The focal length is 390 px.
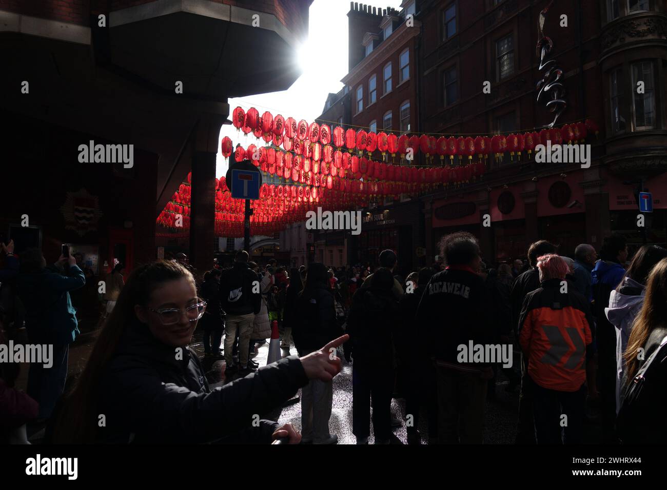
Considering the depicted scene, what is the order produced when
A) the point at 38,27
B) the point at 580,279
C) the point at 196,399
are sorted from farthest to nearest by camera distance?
the point at 38,27 > the point at 580,279 > the point at 196,399

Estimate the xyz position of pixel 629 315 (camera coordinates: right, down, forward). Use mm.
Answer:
(2214, 531, 2949)

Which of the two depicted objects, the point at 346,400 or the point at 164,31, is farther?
the point at 164,31

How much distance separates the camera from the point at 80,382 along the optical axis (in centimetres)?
144

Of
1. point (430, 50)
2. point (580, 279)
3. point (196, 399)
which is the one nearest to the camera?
point (196, 399)

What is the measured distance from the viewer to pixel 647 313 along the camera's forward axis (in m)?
2.11

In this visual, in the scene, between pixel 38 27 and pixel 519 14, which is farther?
pixel 519 14

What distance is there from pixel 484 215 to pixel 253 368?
15.2m

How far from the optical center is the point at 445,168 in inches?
659

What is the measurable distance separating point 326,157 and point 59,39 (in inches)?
290

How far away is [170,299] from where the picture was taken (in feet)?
5.28

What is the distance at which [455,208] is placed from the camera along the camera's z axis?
2103 cm

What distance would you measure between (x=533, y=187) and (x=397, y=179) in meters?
6.18

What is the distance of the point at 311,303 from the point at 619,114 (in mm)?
14943

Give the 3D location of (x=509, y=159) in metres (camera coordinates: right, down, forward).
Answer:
(8.09, -3.92, 18.11)

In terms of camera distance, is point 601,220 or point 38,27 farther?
point 601,220

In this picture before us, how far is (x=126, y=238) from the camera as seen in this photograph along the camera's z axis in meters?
12.2

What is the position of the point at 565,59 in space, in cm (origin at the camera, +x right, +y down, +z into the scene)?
(922, -737, 1568)

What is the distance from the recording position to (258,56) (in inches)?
311

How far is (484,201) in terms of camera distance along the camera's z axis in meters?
19.2

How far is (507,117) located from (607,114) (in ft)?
15.5

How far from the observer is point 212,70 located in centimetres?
833

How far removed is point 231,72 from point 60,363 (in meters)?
6.43
